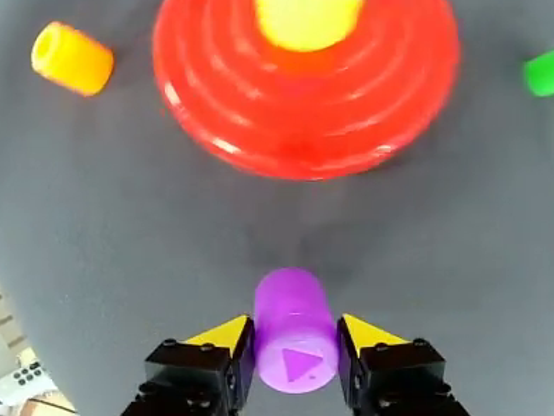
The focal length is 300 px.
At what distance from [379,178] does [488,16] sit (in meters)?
0.156

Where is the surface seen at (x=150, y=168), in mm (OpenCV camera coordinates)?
(-79, -24, 172)

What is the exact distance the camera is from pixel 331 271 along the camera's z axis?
169 mm

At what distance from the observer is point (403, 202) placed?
0.162m

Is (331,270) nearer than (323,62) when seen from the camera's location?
No

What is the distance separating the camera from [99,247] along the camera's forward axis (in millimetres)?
181

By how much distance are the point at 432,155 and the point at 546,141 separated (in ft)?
0.348

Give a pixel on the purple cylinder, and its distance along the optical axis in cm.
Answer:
[291, 309], 10.8 cm

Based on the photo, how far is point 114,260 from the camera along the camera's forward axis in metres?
0.180

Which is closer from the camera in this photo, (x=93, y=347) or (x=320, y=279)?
(x=320, y=279)

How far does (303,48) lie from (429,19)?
3.08 inches

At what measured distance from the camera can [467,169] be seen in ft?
0.516

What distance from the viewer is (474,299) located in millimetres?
164

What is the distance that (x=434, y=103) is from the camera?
0.134 m

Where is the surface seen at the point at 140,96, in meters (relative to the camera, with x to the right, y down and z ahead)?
(-0.089, -0.071, 0.168)

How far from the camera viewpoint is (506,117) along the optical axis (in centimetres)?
15.0

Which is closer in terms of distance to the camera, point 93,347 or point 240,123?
point 240,123

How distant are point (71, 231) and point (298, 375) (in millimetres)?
186
